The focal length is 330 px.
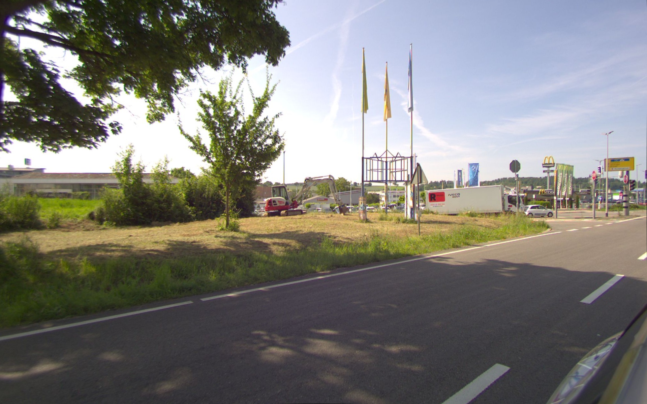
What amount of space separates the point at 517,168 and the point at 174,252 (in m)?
25.3

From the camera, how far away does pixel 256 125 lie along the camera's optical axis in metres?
13.4

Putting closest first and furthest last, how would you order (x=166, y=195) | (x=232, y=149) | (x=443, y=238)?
(x=443, y=238) < (x=232, y=149) < (x=166, y=195)

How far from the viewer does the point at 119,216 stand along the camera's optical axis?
19.9 metres

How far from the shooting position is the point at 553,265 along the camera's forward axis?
25.5 feet

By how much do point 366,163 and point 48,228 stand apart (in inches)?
722

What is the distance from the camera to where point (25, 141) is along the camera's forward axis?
6516mm

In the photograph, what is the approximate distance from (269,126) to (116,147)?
12.6m

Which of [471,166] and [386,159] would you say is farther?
[471,166]

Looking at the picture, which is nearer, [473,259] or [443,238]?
[473,259]

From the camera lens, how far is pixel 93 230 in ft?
55.6

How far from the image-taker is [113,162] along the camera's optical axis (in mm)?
20060

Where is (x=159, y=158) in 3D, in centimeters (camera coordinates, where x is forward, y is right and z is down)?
(2317, -1105, -268)

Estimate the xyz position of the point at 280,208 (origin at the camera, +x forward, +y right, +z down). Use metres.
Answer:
(26.14, -3.02, 0.78)

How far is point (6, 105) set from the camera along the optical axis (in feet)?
22.8

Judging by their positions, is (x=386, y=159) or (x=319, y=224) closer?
(x=319, y=224)

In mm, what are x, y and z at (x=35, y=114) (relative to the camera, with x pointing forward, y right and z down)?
(7466, -6335, -1796)

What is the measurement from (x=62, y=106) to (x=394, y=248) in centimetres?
881

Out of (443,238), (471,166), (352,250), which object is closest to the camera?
(352,250)

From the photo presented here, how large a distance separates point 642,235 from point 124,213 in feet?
86.8

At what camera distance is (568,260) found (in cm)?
854

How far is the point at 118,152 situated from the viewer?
21.2 meters

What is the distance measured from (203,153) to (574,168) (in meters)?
82.6
